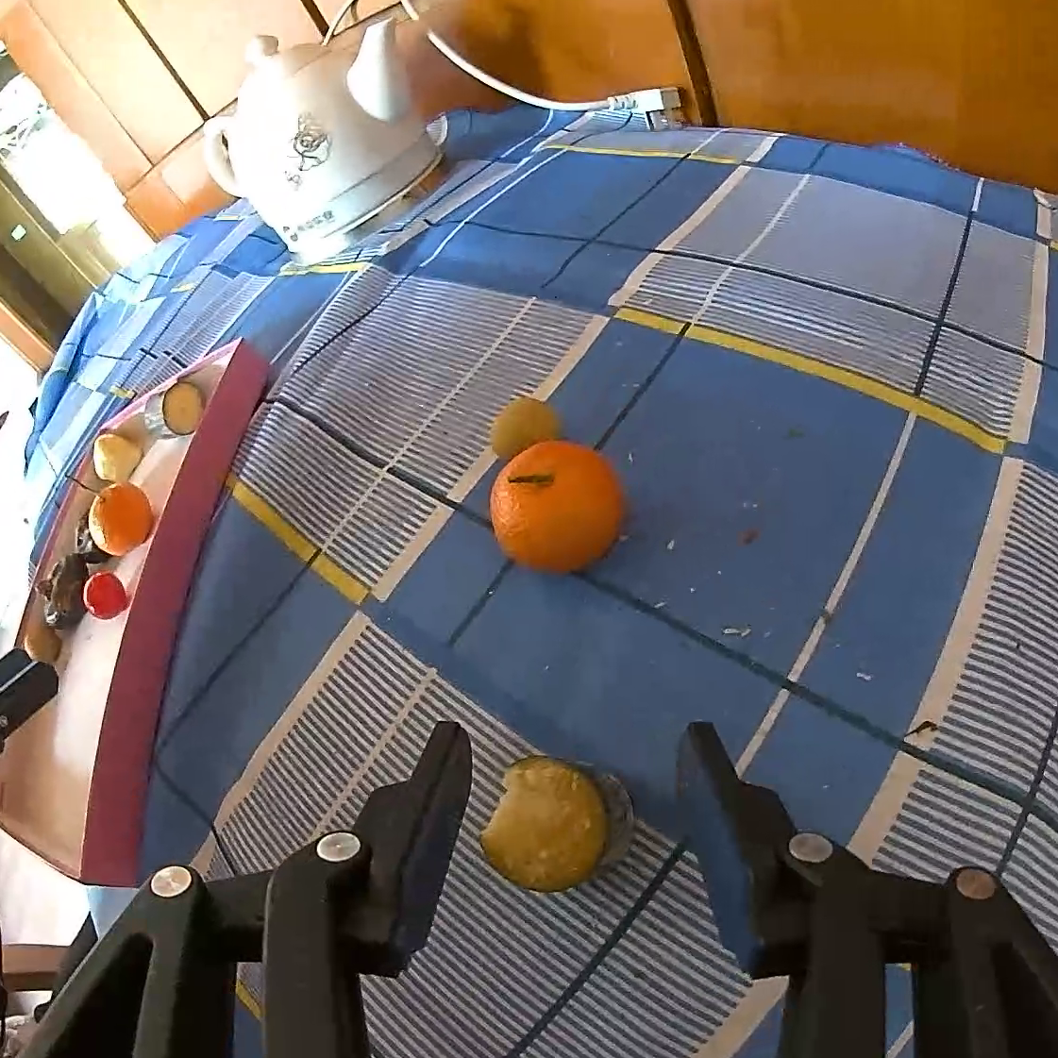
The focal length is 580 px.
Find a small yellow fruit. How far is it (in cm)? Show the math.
Location: (525, 425)
Endpoints: (489, 438), (554, 411)
Span in the image = √((554 - 489)² + (438 - 411)²) = 70 px
Actual span ≈ 2.5 cm
Distance from the camera = focal length × actual span / span in the image = 580 × 2.5 / 70 = 20.7 cm
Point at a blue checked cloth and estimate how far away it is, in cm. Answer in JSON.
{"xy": [822, 527], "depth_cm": 16.6}
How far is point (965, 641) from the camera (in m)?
0.136
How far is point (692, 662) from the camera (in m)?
0.161
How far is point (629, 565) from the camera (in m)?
0.180
